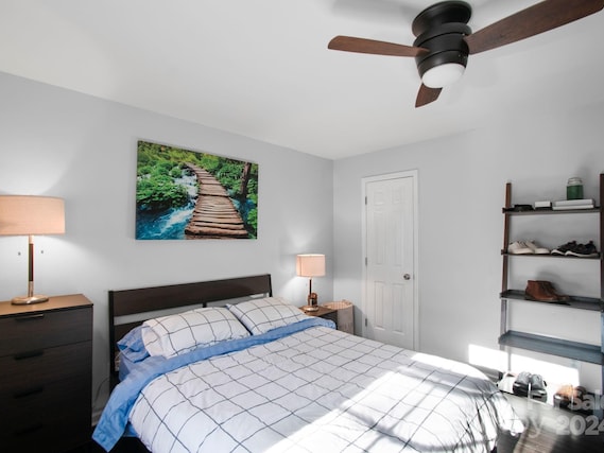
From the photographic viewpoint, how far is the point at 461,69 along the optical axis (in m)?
1.55

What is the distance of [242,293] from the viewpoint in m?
3.23

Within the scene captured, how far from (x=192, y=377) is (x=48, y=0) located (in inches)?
81.4

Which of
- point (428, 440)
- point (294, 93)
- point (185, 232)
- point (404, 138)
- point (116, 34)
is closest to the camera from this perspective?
point (428, 440)

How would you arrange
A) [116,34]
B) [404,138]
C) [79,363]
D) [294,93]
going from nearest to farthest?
[116,34], [79,363], [294,93], [404,138]

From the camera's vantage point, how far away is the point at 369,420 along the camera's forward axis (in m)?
1.41

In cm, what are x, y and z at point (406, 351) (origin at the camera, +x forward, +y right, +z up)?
(228, 76, -91)

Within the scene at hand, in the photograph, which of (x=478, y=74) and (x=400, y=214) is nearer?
(x=478, y=74)

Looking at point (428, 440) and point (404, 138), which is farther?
point (404, 138)

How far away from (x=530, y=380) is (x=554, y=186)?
169cm

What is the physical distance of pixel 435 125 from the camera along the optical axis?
312cm

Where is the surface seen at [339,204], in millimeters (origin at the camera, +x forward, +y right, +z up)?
(4404, 522, 315)

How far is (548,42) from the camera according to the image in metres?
1.79

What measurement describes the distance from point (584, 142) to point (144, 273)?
388 centimetres

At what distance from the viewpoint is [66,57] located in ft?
6.22

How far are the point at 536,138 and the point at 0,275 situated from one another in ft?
14.4

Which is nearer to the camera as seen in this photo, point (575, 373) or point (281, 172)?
point (575, 373)

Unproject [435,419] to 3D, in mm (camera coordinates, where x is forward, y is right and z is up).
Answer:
(1431, 611, -884)

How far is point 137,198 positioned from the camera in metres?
2.59

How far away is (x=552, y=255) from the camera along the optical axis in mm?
2547

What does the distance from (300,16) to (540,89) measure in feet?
6.48

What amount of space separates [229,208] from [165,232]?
2.33 feet

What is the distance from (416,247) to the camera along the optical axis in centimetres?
362
